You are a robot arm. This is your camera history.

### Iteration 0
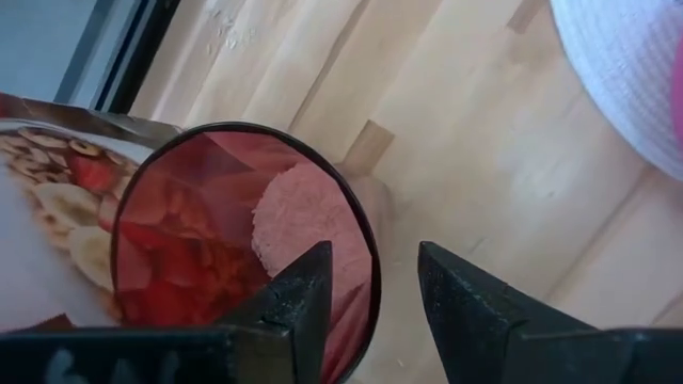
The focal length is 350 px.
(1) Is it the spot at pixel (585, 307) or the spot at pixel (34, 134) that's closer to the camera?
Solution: the spot at pixel (34, 134)
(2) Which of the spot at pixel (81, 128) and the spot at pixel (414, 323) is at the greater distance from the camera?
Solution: the spot at pixel (414, 323)
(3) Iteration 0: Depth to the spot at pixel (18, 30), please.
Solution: about 31.4cm

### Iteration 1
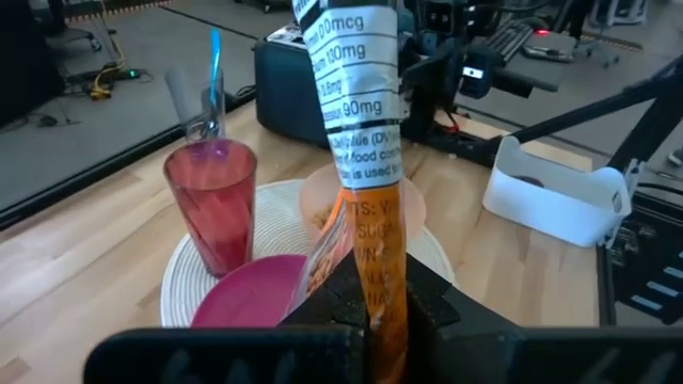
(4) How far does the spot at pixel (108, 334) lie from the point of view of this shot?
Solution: about 36.6cm

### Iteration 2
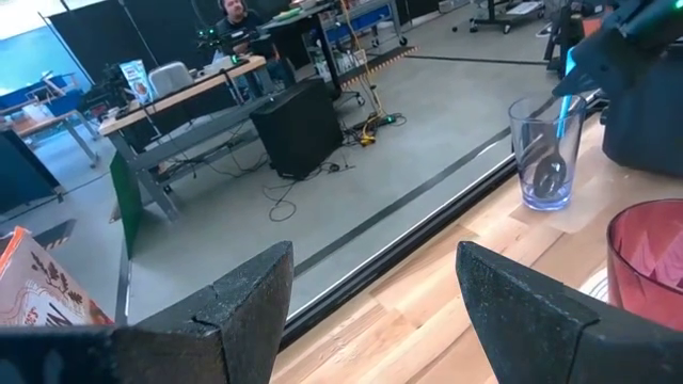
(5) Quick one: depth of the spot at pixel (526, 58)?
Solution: about 313.1cm
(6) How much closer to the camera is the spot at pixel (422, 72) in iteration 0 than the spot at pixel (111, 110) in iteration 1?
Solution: 207.1cm
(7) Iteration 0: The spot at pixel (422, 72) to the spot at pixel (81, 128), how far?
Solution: about 21.3cm
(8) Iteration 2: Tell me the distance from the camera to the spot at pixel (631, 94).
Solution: about 43.7cm
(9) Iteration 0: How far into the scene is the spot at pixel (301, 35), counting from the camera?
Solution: about 25.6cm
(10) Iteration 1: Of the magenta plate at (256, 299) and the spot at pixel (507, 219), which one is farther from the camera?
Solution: the spot at pixel (507, 219)
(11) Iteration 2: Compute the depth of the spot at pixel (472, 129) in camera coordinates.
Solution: about 241.6cm
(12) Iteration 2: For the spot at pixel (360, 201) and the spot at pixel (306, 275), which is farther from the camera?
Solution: the spot at pixel (360, 201)
